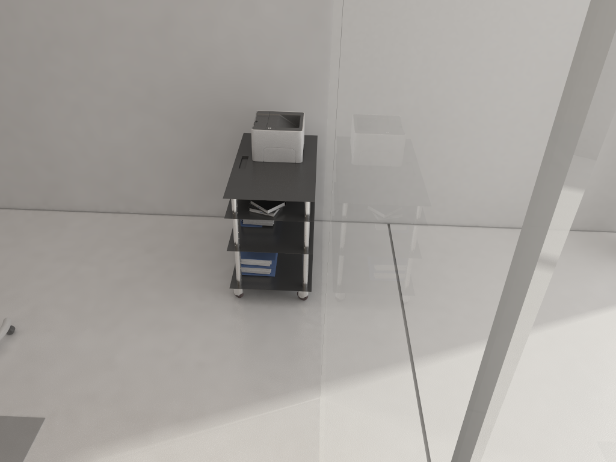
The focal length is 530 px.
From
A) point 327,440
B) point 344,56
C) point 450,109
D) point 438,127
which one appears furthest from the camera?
point 327,440

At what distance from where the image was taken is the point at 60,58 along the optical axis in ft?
12.9

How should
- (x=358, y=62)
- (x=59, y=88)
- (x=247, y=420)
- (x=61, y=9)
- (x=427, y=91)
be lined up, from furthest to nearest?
(x=59, y=88) > (x=61, y=9) > (x=247, y=420) > (x=358, y=62) > (x=427, y=91)

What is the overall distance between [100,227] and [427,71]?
14.8ft

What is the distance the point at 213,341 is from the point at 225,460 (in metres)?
0.85

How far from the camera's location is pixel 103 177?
14.7 ft

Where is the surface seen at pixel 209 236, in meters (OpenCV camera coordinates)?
(-0.82, 0.05, 4.42)

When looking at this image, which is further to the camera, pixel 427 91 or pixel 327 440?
pixel 327 440

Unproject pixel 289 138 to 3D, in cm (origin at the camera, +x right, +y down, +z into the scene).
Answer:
(-12, -63, 359)

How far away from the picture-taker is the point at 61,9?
12.3 ft

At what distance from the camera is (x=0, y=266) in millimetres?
4023

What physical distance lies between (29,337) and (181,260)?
1.17 metres

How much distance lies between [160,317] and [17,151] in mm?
2011

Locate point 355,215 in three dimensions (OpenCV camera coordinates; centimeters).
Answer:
(8, -3, 95)

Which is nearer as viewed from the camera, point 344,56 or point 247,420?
point 344,56

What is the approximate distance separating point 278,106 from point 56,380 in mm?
2416

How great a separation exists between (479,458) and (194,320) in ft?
11.5

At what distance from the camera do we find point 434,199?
324 mm

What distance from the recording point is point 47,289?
382 cm

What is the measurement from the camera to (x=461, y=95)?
27cm

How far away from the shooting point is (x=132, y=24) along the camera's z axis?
12.4 ft

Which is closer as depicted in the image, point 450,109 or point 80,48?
point 450,109

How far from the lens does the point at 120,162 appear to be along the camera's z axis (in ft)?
14.4
